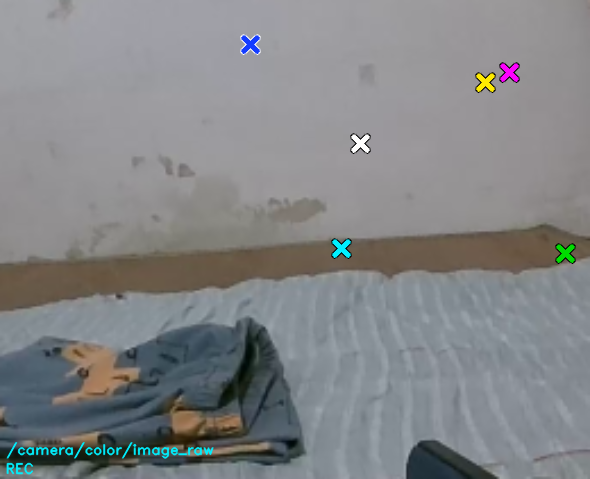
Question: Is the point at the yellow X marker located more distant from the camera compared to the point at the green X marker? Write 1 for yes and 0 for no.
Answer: 1

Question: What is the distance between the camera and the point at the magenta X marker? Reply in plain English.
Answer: 5.0 feet, roughly.

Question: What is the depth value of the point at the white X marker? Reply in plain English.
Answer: Estimated at 5.2 feet.

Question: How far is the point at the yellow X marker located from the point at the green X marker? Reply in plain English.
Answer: Just about 1.8 feet.

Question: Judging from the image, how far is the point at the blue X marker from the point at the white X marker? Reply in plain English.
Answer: I get 1.2 feet.

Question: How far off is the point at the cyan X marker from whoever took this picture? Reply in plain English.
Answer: 4.8 feet from the camera.

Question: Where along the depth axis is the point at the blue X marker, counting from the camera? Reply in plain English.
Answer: It's roughly 5.1 feet from the lens.

